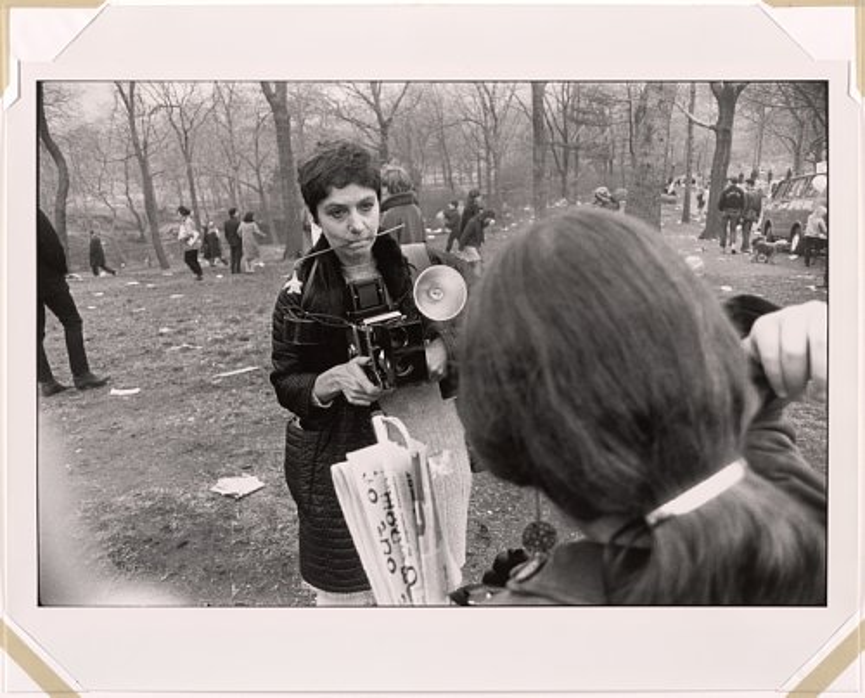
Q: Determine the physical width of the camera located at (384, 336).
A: 0.17 m
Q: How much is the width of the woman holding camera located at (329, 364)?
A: 0.41 m
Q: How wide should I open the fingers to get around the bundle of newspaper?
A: 0.28 m
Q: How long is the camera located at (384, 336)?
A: 0.27 m
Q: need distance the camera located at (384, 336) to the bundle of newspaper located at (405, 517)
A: 0.42 m
